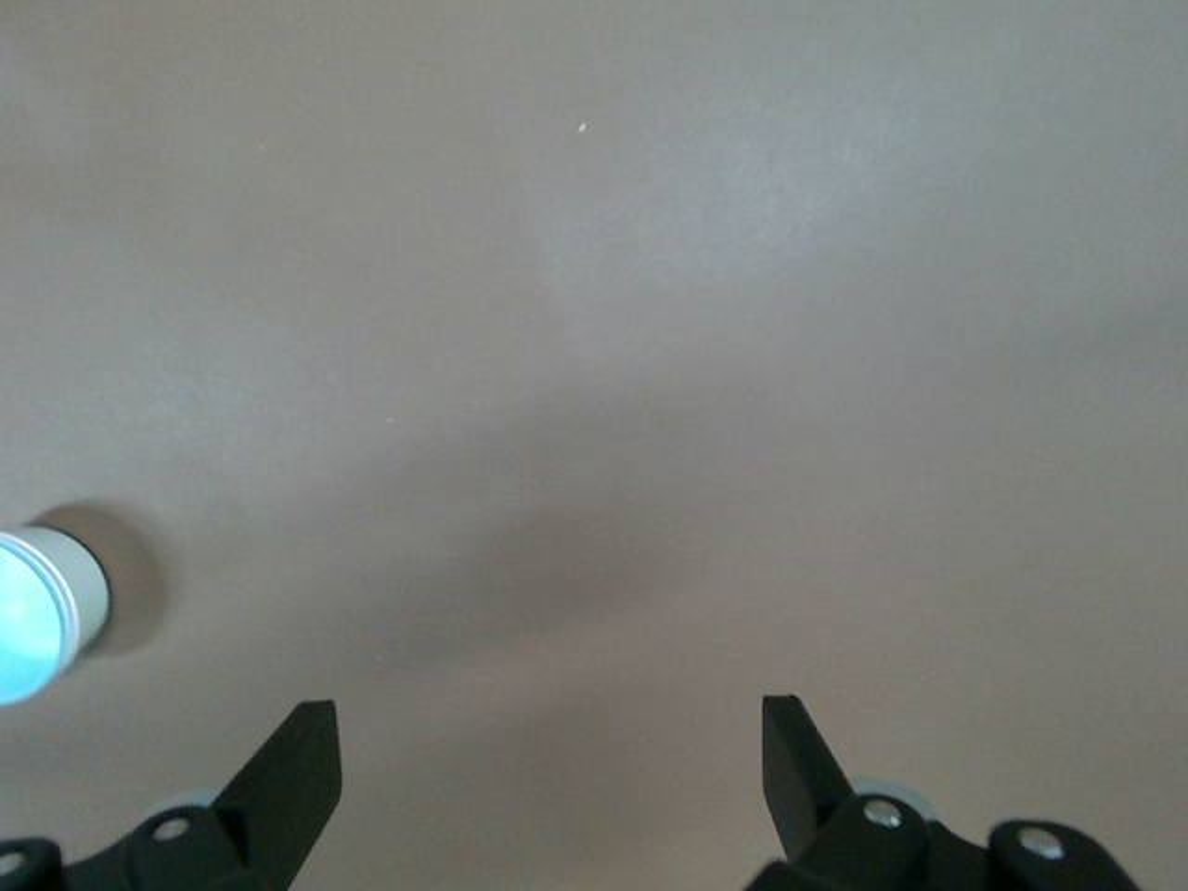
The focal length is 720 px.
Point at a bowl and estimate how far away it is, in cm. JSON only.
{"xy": [41, 613], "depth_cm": 48.1}
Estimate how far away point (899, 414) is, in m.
0.463
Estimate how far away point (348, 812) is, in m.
0.549
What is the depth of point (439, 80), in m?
0.445
